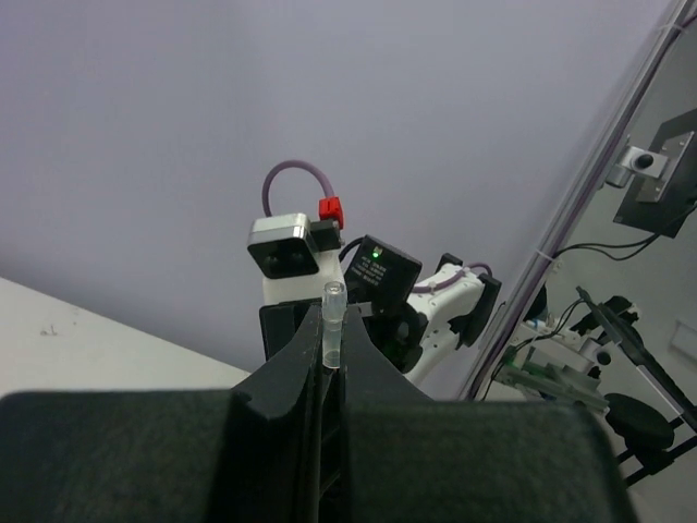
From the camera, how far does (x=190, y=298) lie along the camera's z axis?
82.1 centimetres

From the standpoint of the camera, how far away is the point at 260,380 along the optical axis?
0.085 metres

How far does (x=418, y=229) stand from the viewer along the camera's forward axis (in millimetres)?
772

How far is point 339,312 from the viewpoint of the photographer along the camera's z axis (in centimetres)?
13.7

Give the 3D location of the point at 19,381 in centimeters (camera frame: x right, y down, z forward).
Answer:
(-46.2, 16.1, 57.6)

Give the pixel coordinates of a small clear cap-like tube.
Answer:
[332, 316]

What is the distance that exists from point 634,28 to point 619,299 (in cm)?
86.0

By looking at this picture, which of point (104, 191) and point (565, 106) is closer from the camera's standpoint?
point (565, 106)

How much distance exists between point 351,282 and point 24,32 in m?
0.758

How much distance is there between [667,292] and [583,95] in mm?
2161

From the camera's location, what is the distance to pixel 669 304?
2341mm

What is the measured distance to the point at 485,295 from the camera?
0.596 metres

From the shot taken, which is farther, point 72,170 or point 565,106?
point 72,170

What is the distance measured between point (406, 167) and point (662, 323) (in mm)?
2357

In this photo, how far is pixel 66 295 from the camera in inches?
32.35

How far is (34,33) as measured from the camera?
701mm

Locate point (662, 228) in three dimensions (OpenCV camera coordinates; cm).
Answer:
(45.0, -5.3, 61.4)

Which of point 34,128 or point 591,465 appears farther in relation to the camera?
point 34,128
